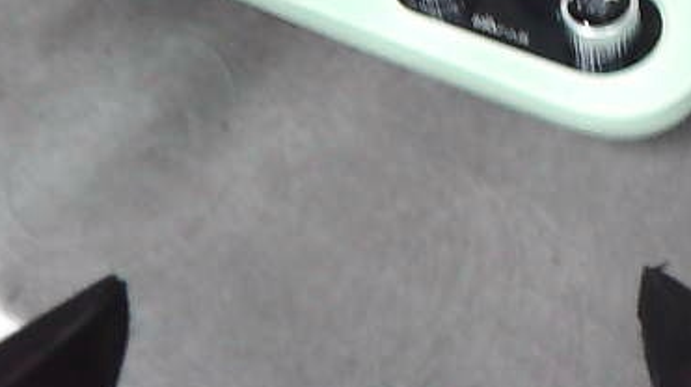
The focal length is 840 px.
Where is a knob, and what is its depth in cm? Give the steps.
Location: (600, 8)
Edge pixels: (565, 25), (639, 25)
Apparent size = 639 - 565 = 74 px
Actual size ~ 3.1 cm
Depth = focal length * actual size / apparent size = 840 * 3.1 / 74 = 35.2 cm
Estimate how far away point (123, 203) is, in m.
0.468
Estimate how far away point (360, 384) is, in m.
0.381
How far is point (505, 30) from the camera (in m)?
0.389
